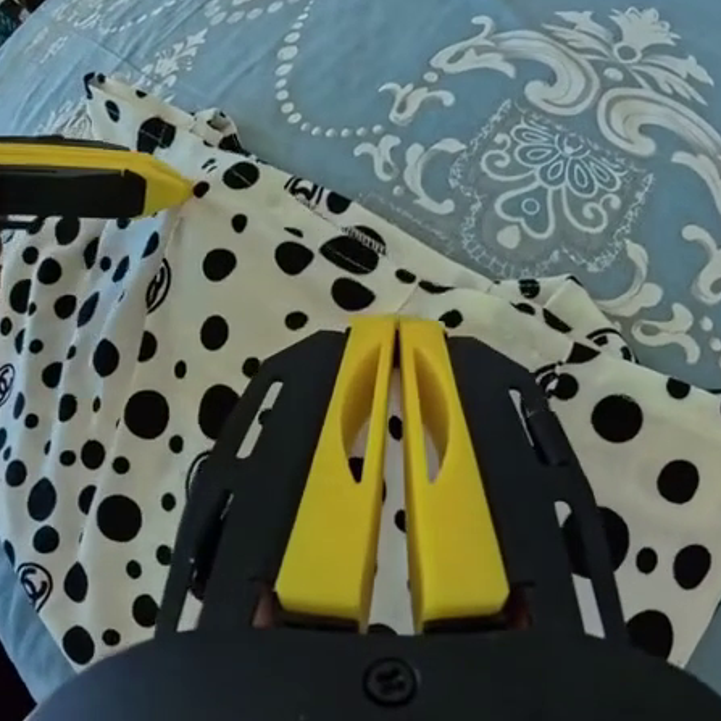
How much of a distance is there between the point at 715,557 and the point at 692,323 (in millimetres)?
120

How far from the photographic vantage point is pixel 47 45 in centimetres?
49.6

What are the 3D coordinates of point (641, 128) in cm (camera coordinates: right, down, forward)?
(18.1, -14.9, 23.4)

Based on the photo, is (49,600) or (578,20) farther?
(578,20)

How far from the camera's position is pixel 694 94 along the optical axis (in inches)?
8.96

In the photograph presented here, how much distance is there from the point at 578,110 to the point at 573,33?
0.283ft

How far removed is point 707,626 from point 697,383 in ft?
0.409

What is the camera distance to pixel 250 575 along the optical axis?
0.064 metres

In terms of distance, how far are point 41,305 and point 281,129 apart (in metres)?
0.229

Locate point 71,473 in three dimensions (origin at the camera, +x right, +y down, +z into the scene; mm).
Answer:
(-187, 75, 256)

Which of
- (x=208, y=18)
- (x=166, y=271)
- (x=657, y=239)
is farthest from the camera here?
(x=208, y=18)

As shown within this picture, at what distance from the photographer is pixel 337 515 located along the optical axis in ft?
0.236

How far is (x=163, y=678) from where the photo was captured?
1.82 inches

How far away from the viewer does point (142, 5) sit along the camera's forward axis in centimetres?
44.0

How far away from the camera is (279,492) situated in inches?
2.96

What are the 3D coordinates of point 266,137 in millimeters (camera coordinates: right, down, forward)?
(-71, -163, 306)

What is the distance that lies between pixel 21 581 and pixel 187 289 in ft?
0.745

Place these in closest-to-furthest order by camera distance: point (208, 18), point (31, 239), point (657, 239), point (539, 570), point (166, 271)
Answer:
point (539, 570) → point (657, 239) → point (166, 271) → point (31, 239) → point (208, 18)

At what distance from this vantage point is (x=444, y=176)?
0.852ft

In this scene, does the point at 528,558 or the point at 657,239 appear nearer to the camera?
the point at 528,558

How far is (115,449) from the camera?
0.252m

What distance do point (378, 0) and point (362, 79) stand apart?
0.111 metres

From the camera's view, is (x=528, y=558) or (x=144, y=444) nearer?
(x=528, y=558)
